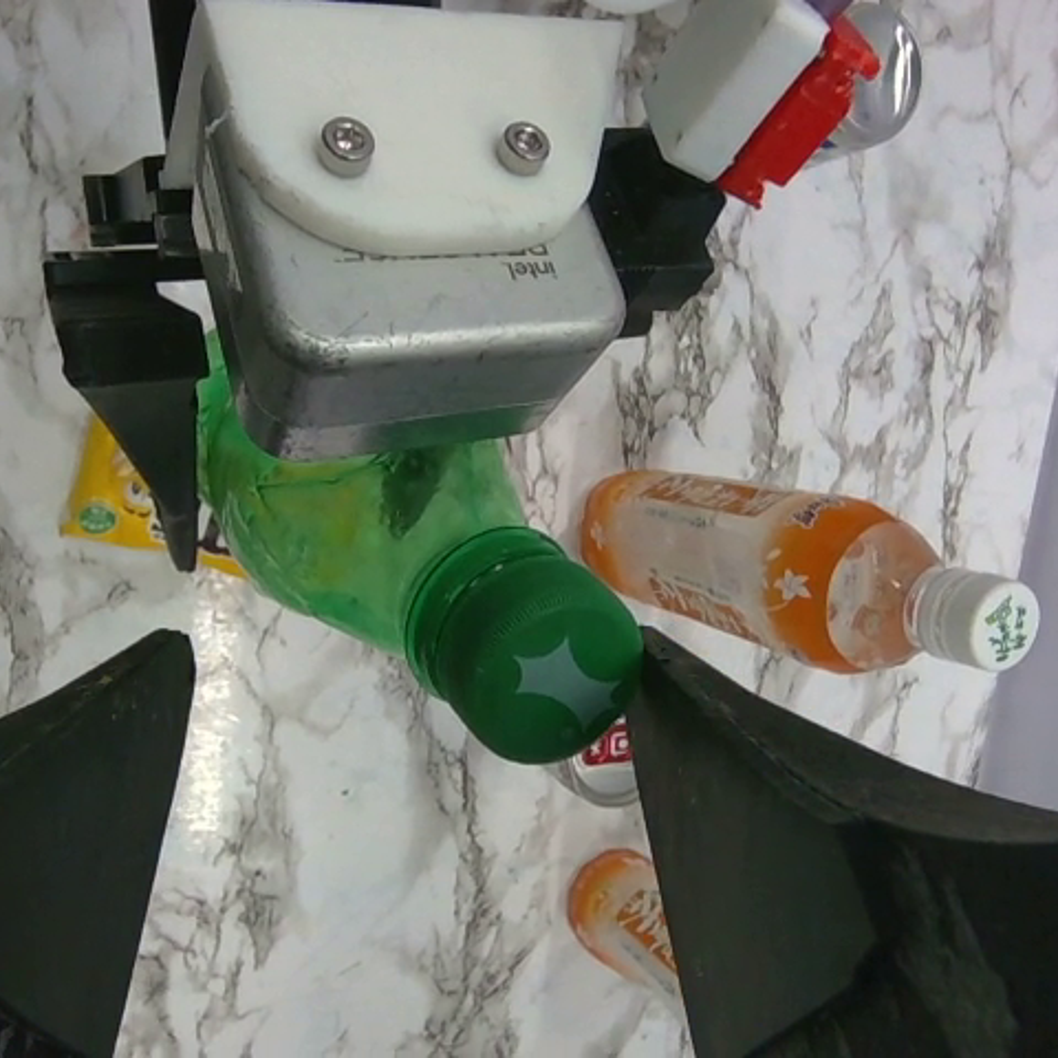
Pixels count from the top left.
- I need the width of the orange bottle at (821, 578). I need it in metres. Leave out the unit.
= 0.06
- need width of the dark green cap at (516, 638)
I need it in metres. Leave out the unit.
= 0.04
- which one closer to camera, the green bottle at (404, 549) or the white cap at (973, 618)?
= green bottle
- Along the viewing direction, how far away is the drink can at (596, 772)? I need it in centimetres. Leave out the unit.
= 33
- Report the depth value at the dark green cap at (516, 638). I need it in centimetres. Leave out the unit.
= 12
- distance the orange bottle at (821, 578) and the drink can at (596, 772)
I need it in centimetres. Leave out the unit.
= 11
